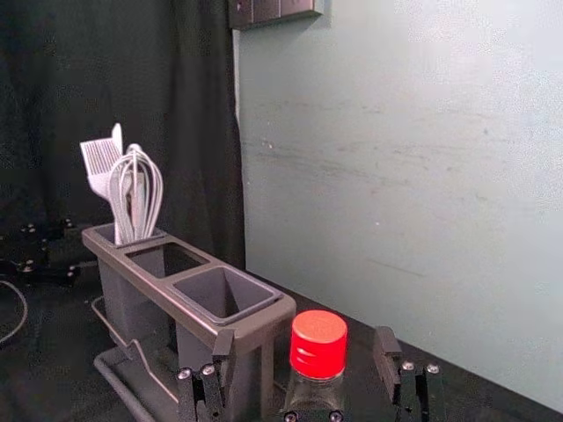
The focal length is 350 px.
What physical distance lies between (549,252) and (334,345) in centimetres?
56.3

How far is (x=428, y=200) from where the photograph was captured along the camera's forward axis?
2.194ft

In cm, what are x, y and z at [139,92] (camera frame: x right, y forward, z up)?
(-34.8, 84.6, 29.3)

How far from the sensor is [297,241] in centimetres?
92.0

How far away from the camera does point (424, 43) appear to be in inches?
24.20

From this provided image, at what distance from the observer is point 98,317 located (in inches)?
18.44

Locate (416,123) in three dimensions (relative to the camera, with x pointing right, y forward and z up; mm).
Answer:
(257, 653, 168)

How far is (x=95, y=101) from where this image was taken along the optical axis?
798 millimetres

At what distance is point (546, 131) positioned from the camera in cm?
52.6

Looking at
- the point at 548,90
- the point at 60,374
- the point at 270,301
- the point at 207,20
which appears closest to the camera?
the point at 270,301

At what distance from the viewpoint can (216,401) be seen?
124 millimetres

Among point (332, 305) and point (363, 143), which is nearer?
point (363, 143)

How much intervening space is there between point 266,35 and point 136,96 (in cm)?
35.2

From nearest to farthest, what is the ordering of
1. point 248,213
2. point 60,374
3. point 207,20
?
1. point 60,374
2. point 207,20
3. point 248,213

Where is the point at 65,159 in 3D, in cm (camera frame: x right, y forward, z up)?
(-49.8, 79.5, 12.1)

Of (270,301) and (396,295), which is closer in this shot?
(270,301)

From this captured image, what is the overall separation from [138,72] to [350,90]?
50.9 cm

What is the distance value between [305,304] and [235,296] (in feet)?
0.878

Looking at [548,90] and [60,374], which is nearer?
[60,374]

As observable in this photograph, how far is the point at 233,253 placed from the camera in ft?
3.409

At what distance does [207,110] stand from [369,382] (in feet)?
2.542

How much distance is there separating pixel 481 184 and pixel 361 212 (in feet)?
0.816

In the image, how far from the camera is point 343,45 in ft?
2.352
